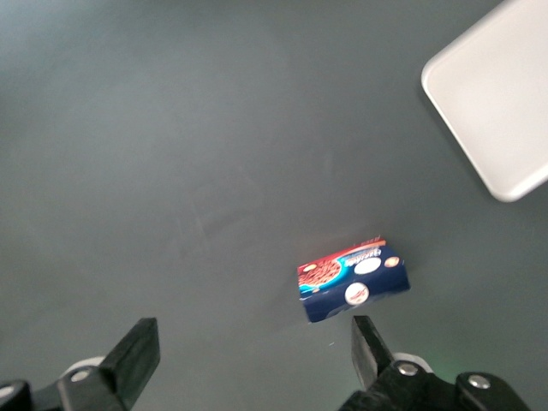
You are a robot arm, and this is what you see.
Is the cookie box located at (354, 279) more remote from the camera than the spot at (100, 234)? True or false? False.
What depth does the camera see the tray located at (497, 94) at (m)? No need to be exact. Approx. 0.52m.
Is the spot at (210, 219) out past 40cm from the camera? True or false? True.
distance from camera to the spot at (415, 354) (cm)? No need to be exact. Approx. 62cm.
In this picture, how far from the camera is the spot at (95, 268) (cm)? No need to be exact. Approx. 60cm.
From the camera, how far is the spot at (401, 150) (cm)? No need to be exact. Approx. 55cm.
